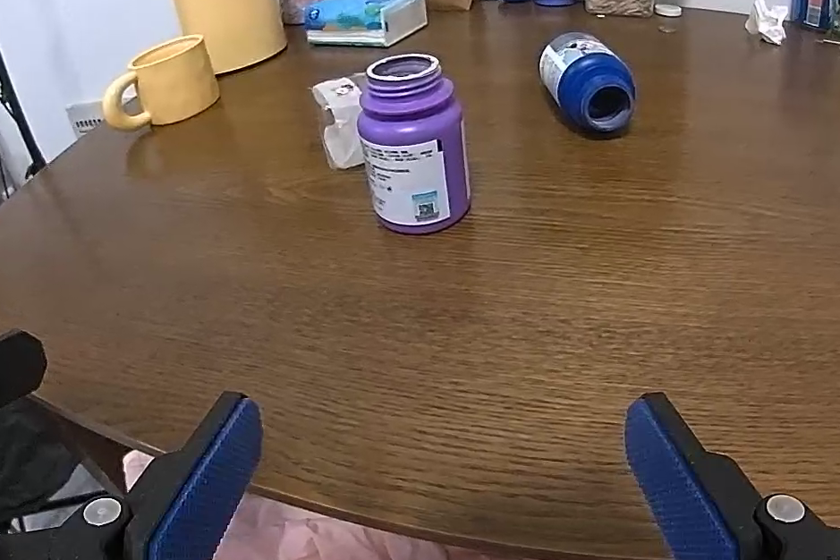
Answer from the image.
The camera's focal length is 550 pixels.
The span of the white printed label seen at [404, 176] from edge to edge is 0.05 m.
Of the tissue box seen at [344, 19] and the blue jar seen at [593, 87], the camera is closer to the blue jar.
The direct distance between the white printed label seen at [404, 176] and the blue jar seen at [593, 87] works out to 0.16 m.
